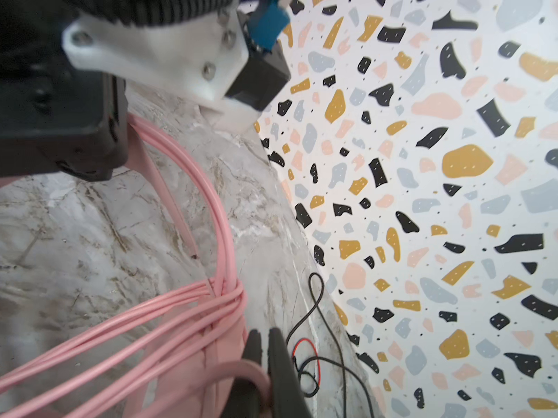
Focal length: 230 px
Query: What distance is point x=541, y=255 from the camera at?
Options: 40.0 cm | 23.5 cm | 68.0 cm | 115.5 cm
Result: 40.0 cm
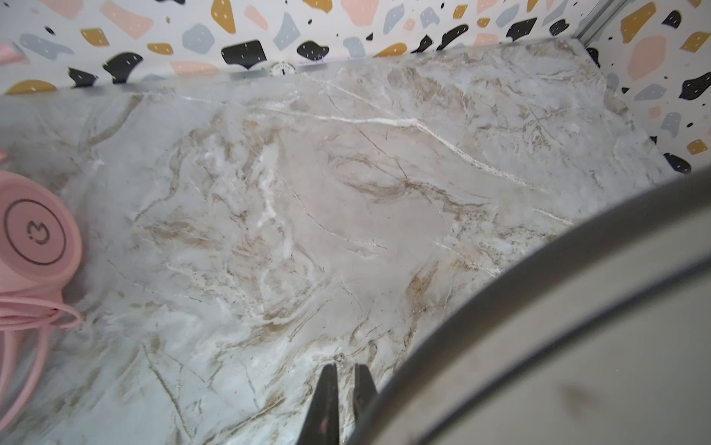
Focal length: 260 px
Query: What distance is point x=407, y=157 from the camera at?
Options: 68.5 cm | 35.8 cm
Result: 35.8 cm
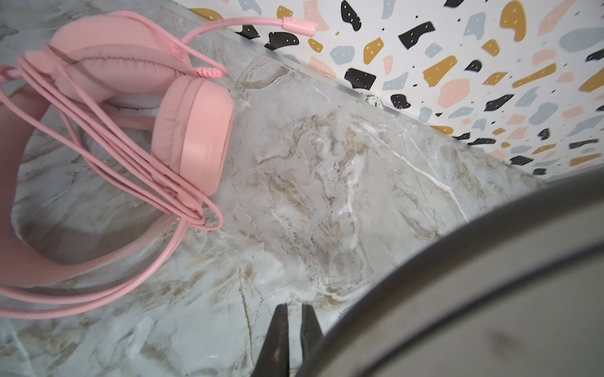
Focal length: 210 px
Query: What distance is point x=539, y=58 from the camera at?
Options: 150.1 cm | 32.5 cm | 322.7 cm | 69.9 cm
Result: 32.5 cm
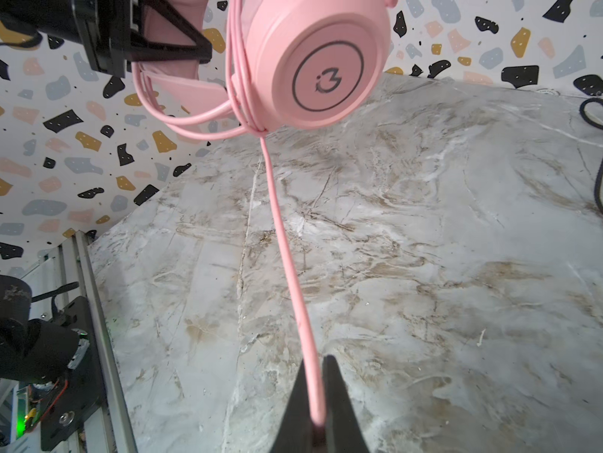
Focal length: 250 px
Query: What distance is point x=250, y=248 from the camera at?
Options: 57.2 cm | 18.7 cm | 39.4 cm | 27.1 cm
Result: 39.4 cm
